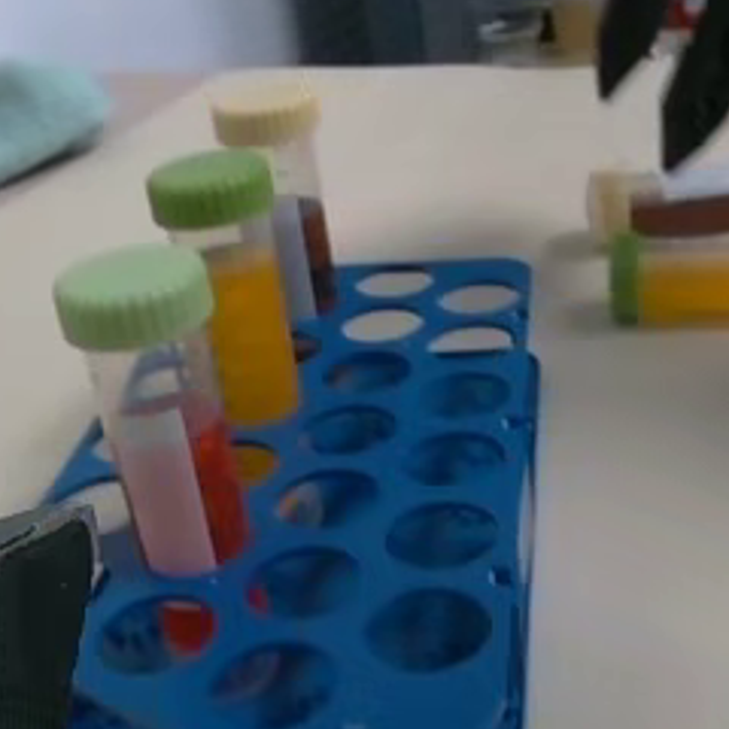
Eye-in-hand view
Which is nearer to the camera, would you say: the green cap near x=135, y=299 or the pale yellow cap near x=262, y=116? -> the green cap
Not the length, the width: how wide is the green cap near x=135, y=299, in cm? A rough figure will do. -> approx. 3 cm
